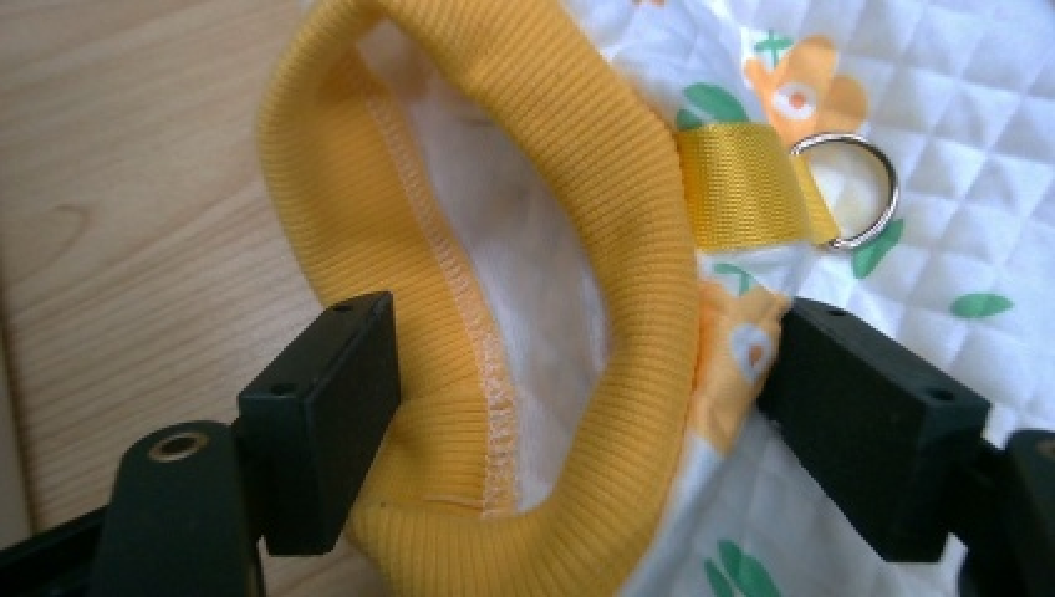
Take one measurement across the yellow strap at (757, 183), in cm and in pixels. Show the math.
True size ≈ 1.9 cm
Edges: (752, 124), (763, 245)
Apparent size = sqrt((763 - 752)^2 + (245 - 124)^2) = 121 px
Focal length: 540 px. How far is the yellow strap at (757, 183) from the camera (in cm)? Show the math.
Depth = focal length * true size / apparent size = 540 * 1.9 / 121 = 8.5 cm
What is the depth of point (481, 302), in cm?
9.6
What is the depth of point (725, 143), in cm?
7.6
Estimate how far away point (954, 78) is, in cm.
10.3
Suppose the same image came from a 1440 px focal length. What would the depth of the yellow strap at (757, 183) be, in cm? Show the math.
Depth = focal length * true size / apparent size = 1440 * 1.9 / 121 = 22.6 cm
